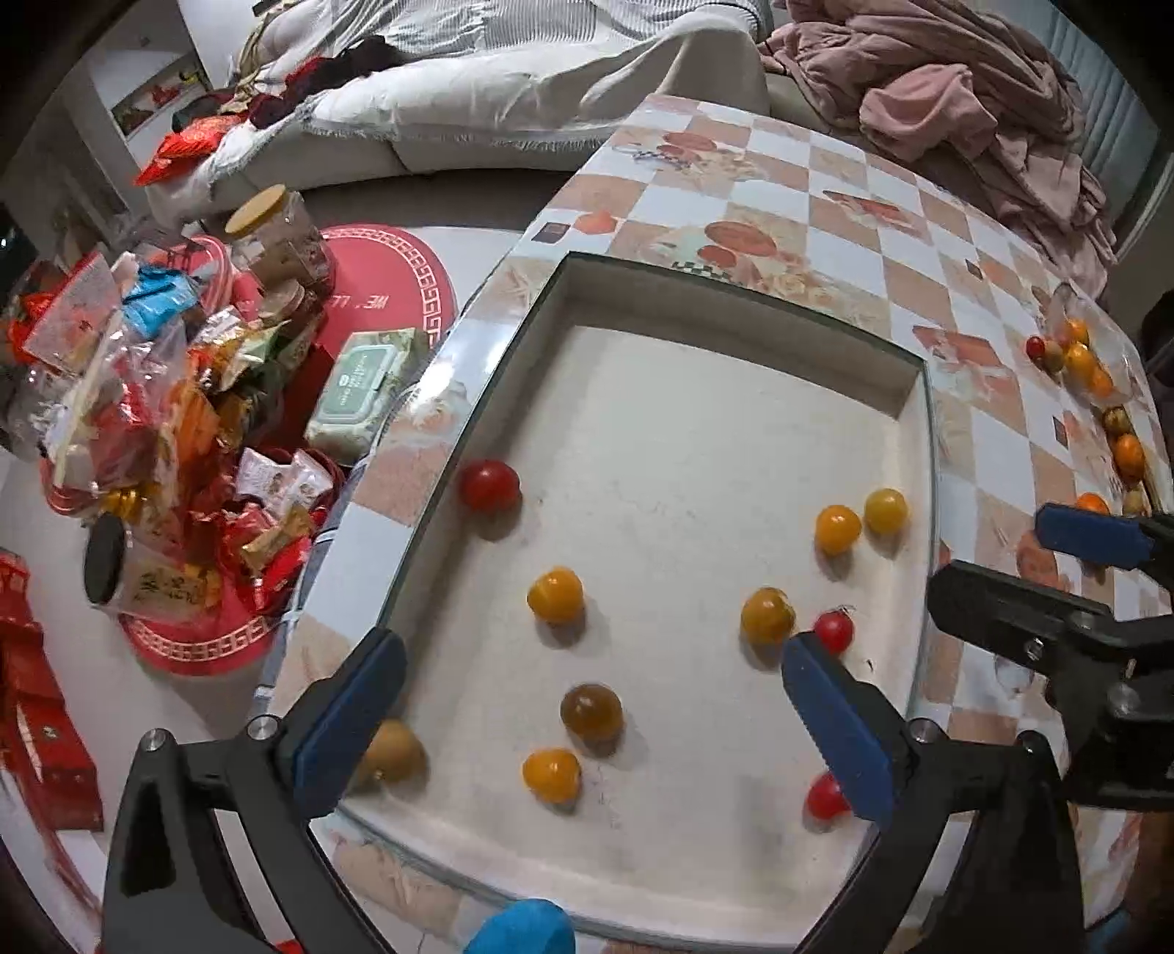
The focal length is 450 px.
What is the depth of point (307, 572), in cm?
20.3
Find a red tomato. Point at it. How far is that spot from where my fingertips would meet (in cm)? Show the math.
Where the fingertips would meet: pixel (590, 619), depth ≈ 13.1 cm
Red tomato: pixel (491, 488), depth ≈ 18.8 cm
Forward = object depth − fingertip depth = 18.8 − 13.1 = 5.7 cm
Right of the fingertips ≈ -4.2 cm
Down from the fingertips ≈ -4.0 cm
Distance = √(forward² + right² + down²) = √(5.7² + (-4.2)² + (-4.0)²) = 8.1 cm
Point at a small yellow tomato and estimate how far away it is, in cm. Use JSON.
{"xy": [768, 617], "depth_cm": 16.0}
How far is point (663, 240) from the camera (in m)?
0.27
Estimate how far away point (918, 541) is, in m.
0.17
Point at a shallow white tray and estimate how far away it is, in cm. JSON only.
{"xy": [679, 425], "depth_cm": 21.4}
